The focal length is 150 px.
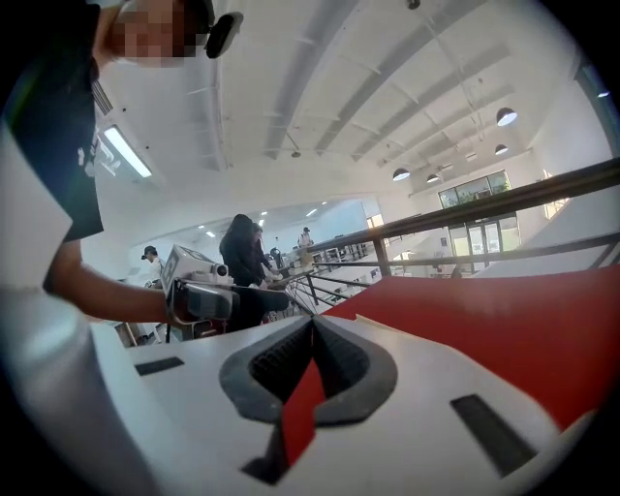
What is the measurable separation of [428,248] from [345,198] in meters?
5.047

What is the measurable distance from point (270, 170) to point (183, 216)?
8.497 ft

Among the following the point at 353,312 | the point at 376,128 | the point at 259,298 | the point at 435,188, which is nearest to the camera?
the point at 259,298

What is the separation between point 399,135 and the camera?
3.675 metres

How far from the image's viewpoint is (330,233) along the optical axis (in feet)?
18.616

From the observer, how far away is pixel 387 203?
5751 millimetres

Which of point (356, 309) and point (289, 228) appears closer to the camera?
point (356, 309)

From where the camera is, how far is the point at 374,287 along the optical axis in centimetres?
70.1

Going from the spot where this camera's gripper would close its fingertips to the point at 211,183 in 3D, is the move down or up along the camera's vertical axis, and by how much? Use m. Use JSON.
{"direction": "up", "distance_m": 1.562}

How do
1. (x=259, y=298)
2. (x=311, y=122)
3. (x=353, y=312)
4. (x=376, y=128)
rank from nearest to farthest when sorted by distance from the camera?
(x=259, y=298)
(x=353, y=312)
(x=311, y=122)
(x=376, y=128)

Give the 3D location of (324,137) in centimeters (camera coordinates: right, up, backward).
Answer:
(36.0, 303.5, -362.2)

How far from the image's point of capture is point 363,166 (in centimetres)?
522.5

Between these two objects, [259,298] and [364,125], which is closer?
[259,298]

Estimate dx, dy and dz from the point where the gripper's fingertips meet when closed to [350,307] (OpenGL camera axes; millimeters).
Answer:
(174, -225, -482)

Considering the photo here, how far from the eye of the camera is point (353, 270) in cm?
423.7

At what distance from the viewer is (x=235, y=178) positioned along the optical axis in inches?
132.92

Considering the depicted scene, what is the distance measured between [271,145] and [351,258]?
4303 millimetres

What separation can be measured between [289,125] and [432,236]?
7556mm

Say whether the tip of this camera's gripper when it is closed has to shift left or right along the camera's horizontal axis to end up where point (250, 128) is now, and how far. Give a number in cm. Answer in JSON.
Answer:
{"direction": "left", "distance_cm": 130.5}

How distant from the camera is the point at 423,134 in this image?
355.2 centimetres

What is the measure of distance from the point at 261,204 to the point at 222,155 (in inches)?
60.53

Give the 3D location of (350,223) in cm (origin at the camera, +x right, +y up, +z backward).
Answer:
(163.4, 84.1, -599.4)

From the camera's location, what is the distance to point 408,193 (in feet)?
21.125

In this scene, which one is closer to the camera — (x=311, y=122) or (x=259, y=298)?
(x=259, y=298)

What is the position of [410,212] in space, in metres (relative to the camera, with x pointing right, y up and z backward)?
(5.020, 1.555, -6.508)

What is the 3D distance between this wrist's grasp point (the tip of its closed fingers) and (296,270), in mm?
1664

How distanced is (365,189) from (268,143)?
380.6 centimetres
